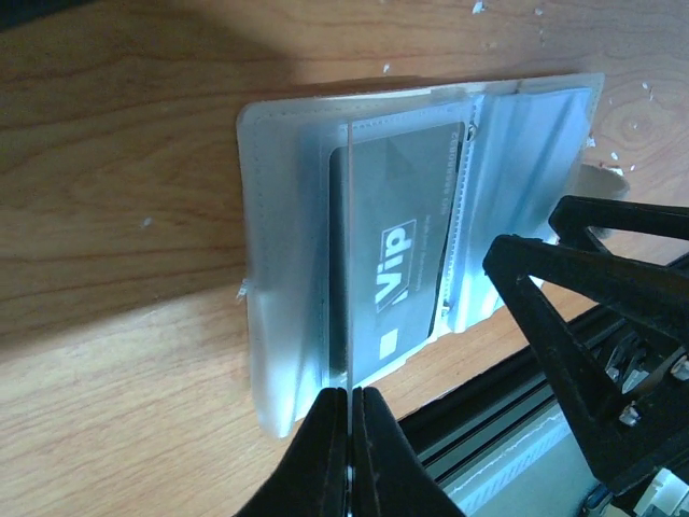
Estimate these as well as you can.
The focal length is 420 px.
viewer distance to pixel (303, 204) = 11.1 centimetres.
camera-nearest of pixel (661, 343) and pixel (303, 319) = Pixel (303, 319).
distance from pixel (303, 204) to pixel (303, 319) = 3.7 centimetres.
